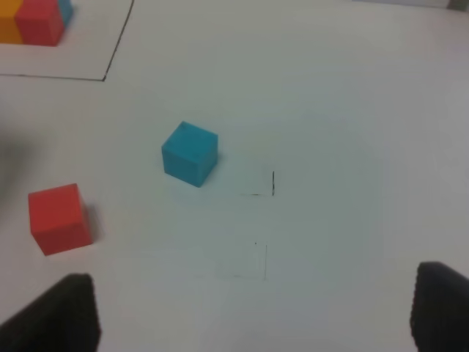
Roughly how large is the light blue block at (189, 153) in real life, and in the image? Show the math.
Actual size ≈ 5.5 cm
Edges: (178, 179), (201, 128)
Size in pixels = √((201 - 178)² + (179 - 128)²) = 56 px
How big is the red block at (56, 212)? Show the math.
Actual size ≈ 5.5 cm
Edges: (51, 188), (65, 250)
Size in pixels = √((65 - 51)² + (250 - 188)²) = 64 px
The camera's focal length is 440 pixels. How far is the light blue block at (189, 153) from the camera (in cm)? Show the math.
Distance from the camera = focal length × actual size / size in pixels = 440 × 5.5 / 56 = 43.2 cm
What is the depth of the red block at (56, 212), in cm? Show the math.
Distance from the camera = focal length × actual size / size in pixels = 440 × 5.5 / 64 = 37.8 cm
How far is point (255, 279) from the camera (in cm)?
38.0
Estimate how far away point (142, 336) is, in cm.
34.7
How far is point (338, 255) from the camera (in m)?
0.397
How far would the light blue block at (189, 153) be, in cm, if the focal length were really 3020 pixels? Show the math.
Distance from the camera = focal length × actual size / size in pixels = 3020 × 5.5 / 56 = 296.6 cm
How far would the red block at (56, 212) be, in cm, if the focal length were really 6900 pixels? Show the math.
Distance from the camera = focal length × actual size / size in pixels = 6900 × 5.5 / 64 = 593.0 cm
